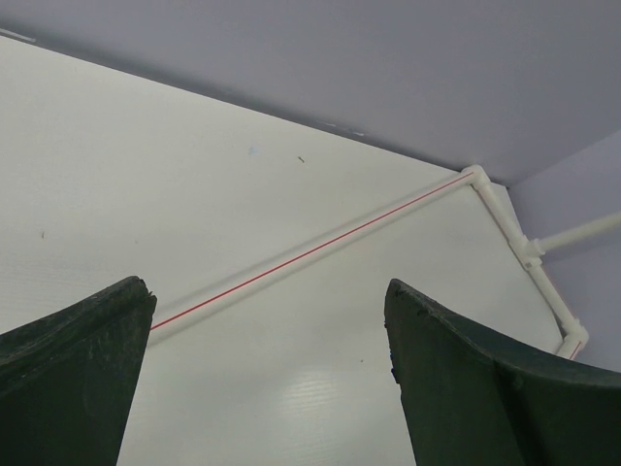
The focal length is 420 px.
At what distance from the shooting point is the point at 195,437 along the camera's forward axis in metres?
0.40

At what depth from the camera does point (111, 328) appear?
4.32 inches

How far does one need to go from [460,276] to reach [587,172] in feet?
1.31

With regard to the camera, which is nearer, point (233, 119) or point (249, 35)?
point (249, 35)

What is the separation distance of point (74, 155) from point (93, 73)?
12.7 centimetres

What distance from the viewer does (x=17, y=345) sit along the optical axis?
8.1cm

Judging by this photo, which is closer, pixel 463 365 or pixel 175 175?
pixel 463 365

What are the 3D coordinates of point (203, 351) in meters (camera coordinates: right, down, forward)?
(-0.114, 0.126, 0.438)

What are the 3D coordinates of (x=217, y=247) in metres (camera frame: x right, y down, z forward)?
(-0.113, 0.017, 0.503)

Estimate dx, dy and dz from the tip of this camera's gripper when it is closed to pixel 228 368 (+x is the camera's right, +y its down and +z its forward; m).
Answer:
(-0.073, 0.128, 0.297)

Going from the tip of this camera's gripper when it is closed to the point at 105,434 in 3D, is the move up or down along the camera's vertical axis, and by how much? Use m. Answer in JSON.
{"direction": "down", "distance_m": 0.035}

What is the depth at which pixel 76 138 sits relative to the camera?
1.501 feet

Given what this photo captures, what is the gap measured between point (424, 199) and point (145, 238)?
0.51 m

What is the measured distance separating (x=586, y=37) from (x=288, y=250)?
52.0cm

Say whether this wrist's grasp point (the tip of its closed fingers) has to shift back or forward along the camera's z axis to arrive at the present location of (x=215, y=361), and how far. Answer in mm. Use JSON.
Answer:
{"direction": "forward", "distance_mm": 292}

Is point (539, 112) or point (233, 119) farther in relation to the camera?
point (539, 112)

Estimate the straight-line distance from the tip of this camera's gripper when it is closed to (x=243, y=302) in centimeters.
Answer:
35.2

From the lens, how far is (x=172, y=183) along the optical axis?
50.4 centimetres

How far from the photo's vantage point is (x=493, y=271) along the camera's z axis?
81.9 centimetres

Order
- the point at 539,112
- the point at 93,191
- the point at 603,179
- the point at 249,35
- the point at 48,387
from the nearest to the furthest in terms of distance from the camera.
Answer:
the point at 48,387 → the point at 93,191 → the point at 249,35 → the point at 539,112 → the point at 603,179

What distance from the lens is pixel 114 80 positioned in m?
0.52

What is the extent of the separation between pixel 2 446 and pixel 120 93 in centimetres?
53.0

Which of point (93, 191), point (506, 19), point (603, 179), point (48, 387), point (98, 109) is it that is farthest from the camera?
point (603, 179)

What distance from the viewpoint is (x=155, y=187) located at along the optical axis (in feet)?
1.60

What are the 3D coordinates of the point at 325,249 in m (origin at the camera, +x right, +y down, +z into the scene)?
(0.020, 0.024, 0.595)

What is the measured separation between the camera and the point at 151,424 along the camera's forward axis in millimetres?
380

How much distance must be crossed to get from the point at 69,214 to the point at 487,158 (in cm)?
79.0
